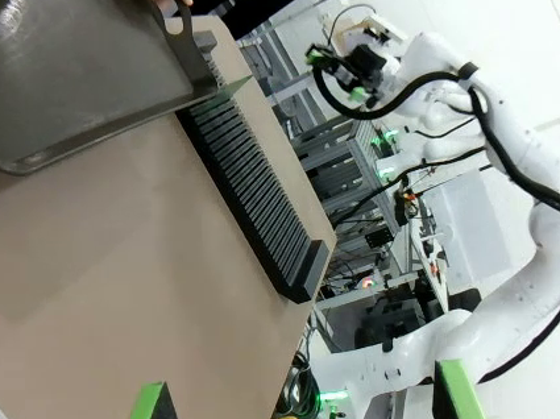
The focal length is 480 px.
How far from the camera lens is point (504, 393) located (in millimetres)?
3088

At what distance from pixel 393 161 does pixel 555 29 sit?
2.299m

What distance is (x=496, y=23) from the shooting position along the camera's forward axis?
11.878 feet

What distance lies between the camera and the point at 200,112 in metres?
0.740

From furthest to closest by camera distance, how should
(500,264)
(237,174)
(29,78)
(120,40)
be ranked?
(500,264), (237,174), (120,40), (29,78)

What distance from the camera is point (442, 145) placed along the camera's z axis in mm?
2673

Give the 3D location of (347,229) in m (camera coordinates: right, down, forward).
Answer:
(0.415, 0.123, 2.932)

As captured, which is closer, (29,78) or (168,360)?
(29,78)

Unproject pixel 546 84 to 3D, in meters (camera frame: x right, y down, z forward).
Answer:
(2.359, -1.139, 3.711)

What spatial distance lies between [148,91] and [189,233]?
19.6 cm

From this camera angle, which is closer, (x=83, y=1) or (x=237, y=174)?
(x=83, y=1)

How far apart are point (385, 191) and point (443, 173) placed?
0.477 metres

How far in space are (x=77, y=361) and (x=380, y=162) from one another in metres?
2.478

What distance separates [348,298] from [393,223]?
2.348 feet

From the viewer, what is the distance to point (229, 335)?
0.628 meters

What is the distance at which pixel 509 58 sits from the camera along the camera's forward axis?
3716 millimetres

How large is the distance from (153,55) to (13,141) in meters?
0.273

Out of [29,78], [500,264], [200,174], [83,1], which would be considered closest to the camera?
[29,78]

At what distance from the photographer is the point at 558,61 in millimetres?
3590

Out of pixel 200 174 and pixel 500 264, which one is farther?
pixel 500 264

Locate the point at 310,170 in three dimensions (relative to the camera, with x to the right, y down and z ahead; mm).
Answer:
(188, -241, 2951)

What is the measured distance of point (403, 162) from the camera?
2698 millimetres

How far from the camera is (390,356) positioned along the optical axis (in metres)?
0.971
